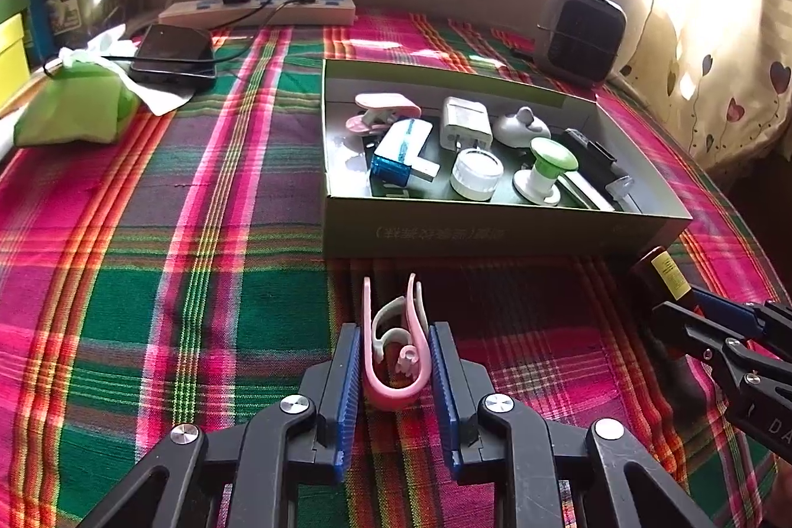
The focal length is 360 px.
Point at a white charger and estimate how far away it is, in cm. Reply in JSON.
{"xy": [466, 122], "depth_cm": 22.5}
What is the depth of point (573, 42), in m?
0.379
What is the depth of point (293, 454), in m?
0.065
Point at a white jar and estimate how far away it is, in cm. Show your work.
Location: (475, 172)
Edges: (454, 164), (497, 183)
Size in pixels = √((497 − 454)² + (183 − 164)²) = 47 px
Physical size ≈ 2.7 cm
Distance = focal length × physical size / size in pixels = 360 × 2.7 / 47 = 20.7 cm
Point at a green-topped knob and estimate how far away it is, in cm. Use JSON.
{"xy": [549, 167], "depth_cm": 19.4}
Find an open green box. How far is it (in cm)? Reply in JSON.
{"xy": [499, 229], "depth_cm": 16.0}
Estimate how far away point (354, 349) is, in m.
0.104
